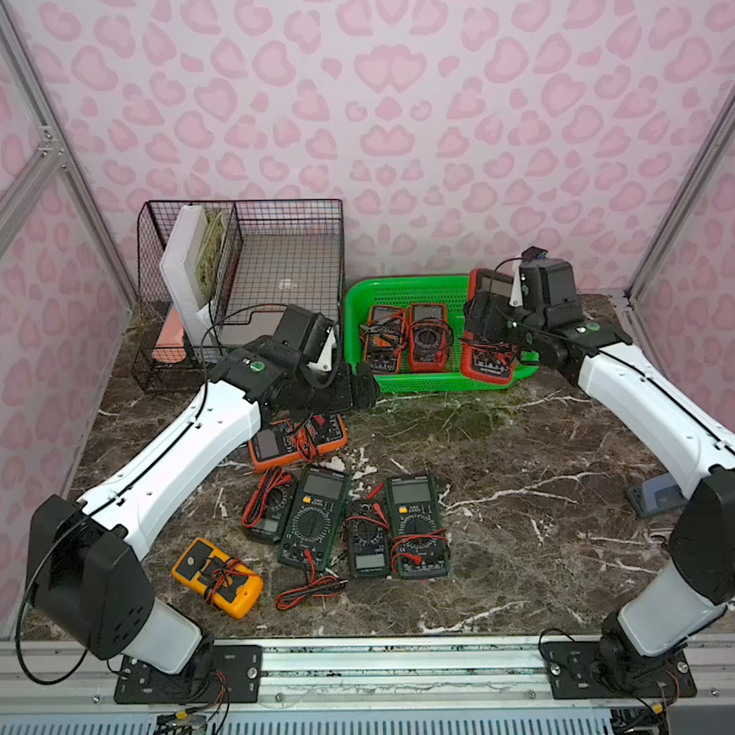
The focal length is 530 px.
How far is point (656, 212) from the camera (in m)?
1.100
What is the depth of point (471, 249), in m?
1.180
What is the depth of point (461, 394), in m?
1.057
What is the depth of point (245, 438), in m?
0.560
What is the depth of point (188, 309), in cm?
99.4
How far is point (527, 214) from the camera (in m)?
1.110
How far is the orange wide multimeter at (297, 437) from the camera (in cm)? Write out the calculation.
Physical size ~ 18.5 cm
Edge pixels: (248, 453), (346, 421)
Apparent size = sqrt((346 - 248)**2 + (453 - 421)**2) = 103 px
Distance from the camera = focal length * physical size / apparent size = 530 * 18.5 / 103 = 95.2 cm
